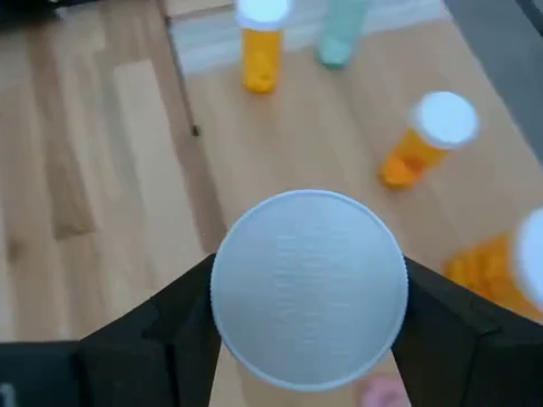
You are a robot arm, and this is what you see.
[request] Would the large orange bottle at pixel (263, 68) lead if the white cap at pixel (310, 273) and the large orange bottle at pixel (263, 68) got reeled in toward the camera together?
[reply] no
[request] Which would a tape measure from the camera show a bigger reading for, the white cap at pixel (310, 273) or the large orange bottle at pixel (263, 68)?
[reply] the large orange bottle
